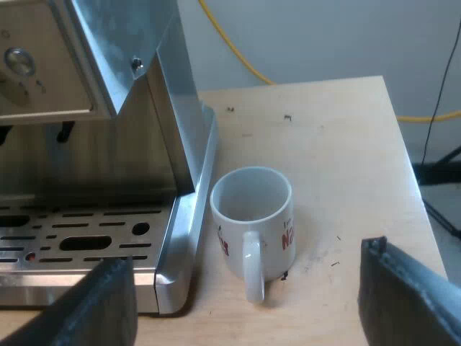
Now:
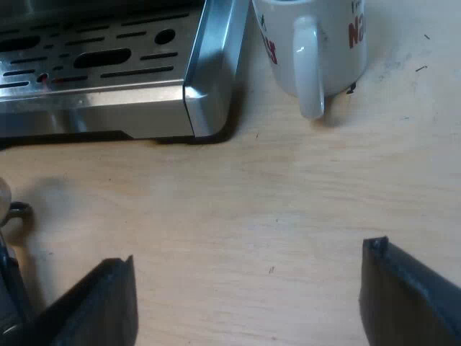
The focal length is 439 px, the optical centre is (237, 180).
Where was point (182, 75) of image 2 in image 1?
[154, 264]
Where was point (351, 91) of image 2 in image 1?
[285, 278]
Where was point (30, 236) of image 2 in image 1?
out of view
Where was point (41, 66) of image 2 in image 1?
[29, 245]
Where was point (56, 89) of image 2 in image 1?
[43, 267]
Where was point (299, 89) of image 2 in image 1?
[246, 284]
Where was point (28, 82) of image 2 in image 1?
[17, 259]
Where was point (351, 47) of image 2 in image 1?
[283, 249]
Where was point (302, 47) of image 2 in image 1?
[249, 254]
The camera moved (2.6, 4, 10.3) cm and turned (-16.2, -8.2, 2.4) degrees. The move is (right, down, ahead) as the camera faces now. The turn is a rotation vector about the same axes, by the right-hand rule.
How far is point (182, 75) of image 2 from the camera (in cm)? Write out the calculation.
Same point in image 1: (154, 264)
Lens distortion: small
Without the rotation = (154, 264) rotated by (16.2, 8.2, -2.4) degrees = (220, 140)
Parallax in y = 140 - 75 = 65 px
Pixels from centre = 140 - 180 = -40 px
Depth = (focal length * move down - pixels from centre * move ahead) / parallax = (439 * 4 - (-40) * 10.3) / 65 = (1756 - (-412)) / 65 = 2168 / 65 = 33.4 cm
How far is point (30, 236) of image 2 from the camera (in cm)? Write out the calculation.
Same point in image 1: out of view, so can't triangulate
Estimated depth: about 37.4 cm
